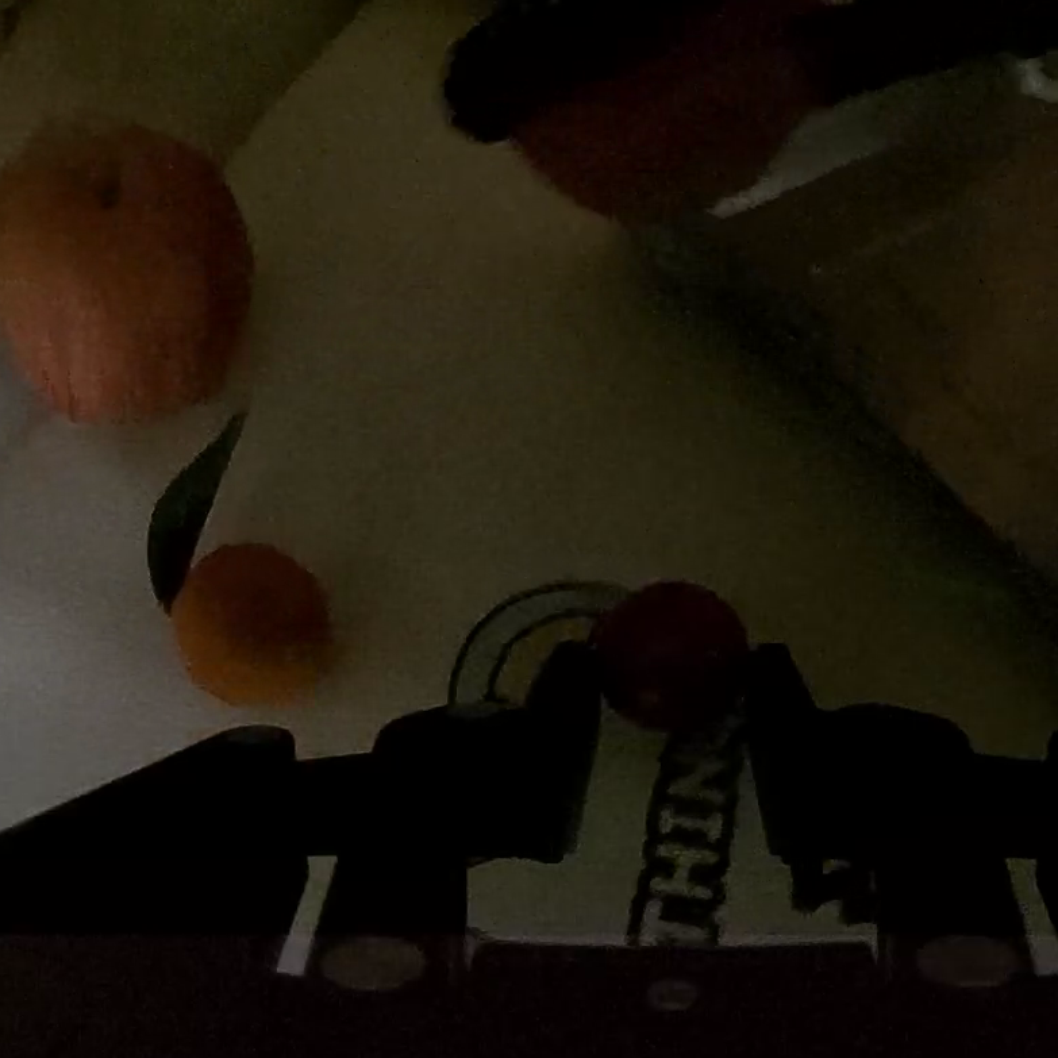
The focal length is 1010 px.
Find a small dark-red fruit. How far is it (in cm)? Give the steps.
Position in the image: (668, 641)
Edge pixels: (652, 584), (694, 727)
Size in pixels = sqrt((694 - 652)^2 + (727 - 584)^2) = 149 px
Actual size ≈ 2.3 cm
Distance from the camera = focal length * actual size / size in pixels = 1010 * 2.3 / 149 = 15.6 cm
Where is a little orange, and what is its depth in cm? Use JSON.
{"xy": [254, 622], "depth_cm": 16.1}
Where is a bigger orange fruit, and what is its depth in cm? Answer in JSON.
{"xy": [108, 269], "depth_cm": 18.2}
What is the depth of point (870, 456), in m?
0.224
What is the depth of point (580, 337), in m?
0.242
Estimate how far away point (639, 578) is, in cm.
20.0
